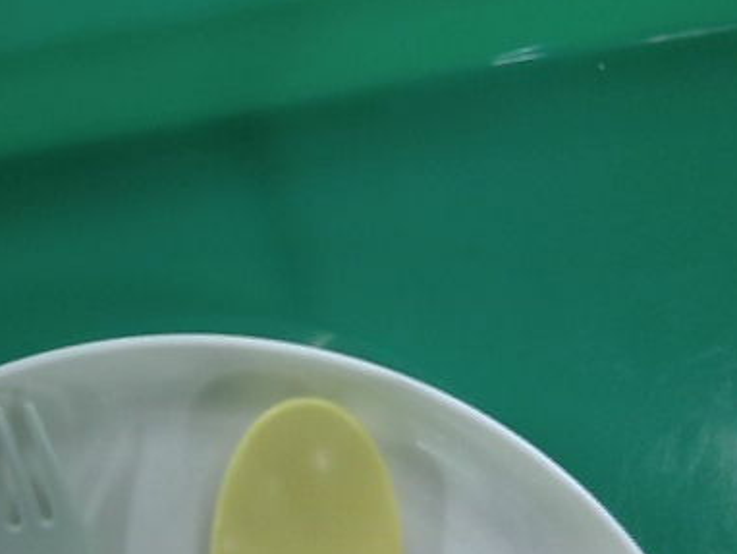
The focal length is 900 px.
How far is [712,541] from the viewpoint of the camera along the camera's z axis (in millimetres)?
178

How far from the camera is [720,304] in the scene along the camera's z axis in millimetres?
177

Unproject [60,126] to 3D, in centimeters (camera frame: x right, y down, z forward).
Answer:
(-5.5, -2.7, 15.8)

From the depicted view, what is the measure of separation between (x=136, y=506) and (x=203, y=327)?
36 millimetres

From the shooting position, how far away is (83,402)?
0.156m

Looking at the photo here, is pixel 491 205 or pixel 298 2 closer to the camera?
pixel 298 2

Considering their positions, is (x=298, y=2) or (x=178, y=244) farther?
(x=178, y=244)

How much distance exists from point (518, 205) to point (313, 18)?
0.053 meters

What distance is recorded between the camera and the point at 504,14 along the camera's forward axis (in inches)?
6.19

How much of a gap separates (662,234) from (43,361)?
0.378ft

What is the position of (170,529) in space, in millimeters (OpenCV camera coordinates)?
(-37, 47, 163)

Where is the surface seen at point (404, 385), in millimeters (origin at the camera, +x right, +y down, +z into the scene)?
(6, 19, 155)

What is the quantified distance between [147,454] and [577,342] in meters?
0.084

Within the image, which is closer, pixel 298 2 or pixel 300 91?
pixel 298 2

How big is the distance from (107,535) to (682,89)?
0.135 metres

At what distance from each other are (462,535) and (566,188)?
67mm

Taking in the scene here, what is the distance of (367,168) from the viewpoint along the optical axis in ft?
0.554

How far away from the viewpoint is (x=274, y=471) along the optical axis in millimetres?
161

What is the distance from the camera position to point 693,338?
0.176m

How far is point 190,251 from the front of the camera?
166 mm

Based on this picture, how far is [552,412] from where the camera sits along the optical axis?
17.4 cm
